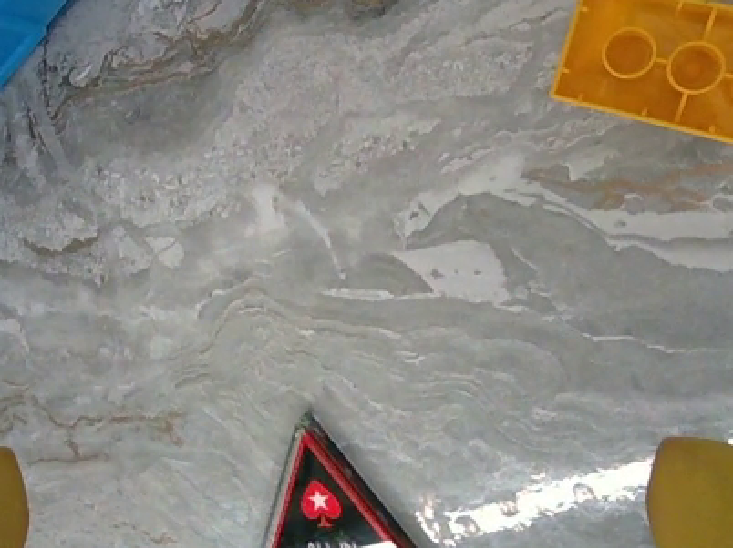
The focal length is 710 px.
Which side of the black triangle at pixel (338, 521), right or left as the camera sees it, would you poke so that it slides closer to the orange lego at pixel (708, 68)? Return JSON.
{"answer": "left"}
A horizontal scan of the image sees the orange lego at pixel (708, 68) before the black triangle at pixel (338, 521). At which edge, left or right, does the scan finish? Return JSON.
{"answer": "left"}
